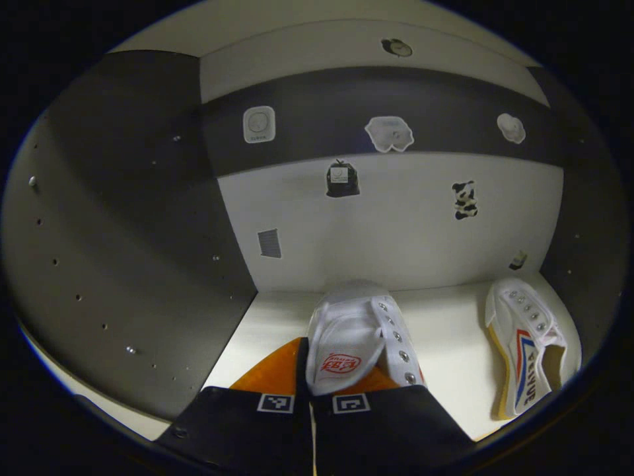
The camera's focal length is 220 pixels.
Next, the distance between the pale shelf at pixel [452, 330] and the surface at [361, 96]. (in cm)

Around 31.4 cm.

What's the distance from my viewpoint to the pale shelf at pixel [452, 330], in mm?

Around 201 mm.

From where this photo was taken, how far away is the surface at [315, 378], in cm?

Around 8.3 cm.

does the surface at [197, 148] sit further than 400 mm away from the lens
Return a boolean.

False

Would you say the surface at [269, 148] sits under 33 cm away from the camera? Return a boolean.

True

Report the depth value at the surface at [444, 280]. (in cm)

Around 24.8 cm.

